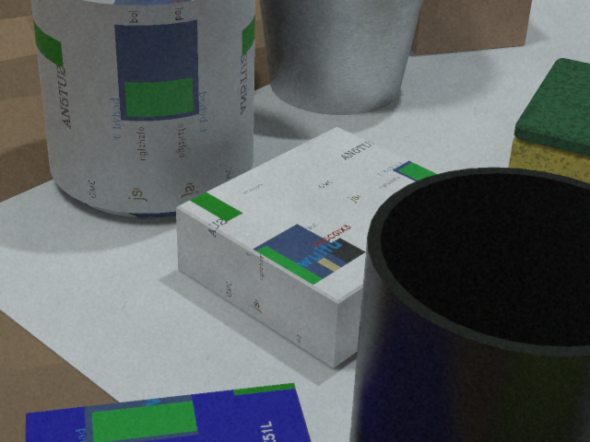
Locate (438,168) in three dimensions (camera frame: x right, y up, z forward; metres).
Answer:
(0.061, 0.022, 0.446)

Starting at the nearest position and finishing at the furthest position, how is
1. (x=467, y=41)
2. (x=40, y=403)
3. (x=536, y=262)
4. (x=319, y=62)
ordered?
(x=536, y=262) < (x=40, y=403) < (x=319, y=62) < (x=467, y=41)

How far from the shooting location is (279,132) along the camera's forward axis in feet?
1.536

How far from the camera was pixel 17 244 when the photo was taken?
0.390 m

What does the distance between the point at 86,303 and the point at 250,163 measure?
0.097 meters

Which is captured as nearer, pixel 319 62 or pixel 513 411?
pixel 513 411

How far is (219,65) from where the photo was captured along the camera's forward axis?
37.9cm

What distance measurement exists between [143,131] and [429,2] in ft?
0.668

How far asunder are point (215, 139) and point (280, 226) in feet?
0.184

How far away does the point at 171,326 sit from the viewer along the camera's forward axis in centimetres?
35.4

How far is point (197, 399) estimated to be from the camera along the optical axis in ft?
0.933

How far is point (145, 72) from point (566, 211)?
16.5cm

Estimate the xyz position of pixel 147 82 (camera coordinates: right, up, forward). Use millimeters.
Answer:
(-52, 49, 369)

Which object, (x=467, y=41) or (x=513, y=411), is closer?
(x=513, y=411)

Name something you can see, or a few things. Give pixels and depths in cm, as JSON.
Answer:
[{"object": "box", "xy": [296, 238], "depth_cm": 35.1}]

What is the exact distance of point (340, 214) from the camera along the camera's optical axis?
364mm

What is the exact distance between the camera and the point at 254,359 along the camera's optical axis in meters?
0.342

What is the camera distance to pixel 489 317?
29.1 centimetres
